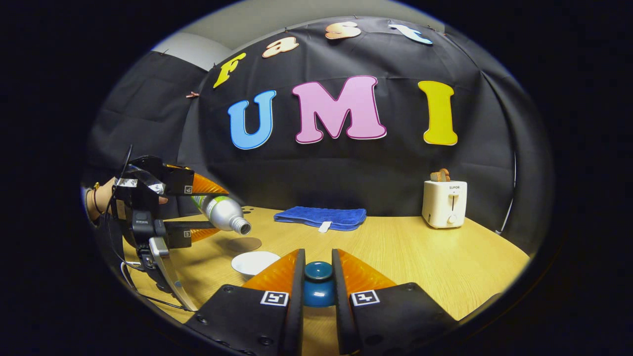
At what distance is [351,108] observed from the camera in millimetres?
533

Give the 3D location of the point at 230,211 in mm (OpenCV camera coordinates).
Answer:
(-145, 56, 230)

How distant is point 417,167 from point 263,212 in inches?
29.86

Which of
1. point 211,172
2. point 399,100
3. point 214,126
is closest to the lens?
point 399,100

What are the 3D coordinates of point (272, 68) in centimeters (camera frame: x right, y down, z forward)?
(-24.7, -69.9, 62.2)

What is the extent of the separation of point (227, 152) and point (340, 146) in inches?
27.08

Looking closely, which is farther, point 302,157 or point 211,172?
point 211,172

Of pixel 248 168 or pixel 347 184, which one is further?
pixel 248 168

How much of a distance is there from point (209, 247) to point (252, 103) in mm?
786

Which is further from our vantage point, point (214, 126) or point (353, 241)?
point (214, 126)

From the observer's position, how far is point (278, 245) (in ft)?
1.233

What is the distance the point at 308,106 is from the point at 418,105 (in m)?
0.441

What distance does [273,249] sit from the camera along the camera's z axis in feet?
1.141

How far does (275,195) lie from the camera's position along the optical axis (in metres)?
0.776

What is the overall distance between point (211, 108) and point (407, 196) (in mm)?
1348

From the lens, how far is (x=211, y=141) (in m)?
0.886

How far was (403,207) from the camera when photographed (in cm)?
55.0

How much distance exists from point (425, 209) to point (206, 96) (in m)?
1.606

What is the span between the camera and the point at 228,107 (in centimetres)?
77.8

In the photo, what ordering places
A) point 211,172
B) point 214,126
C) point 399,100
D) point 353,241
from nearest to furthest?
point 353,241 → point 399,100 → point 214,126 → point 211,172

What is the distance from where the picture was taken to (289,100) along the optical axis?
0.630m

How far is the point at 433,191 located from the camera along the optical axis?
380 mm

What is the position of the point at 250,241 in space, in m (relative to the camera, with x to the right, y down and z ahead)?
(-0.191, 0.188, 0.390)
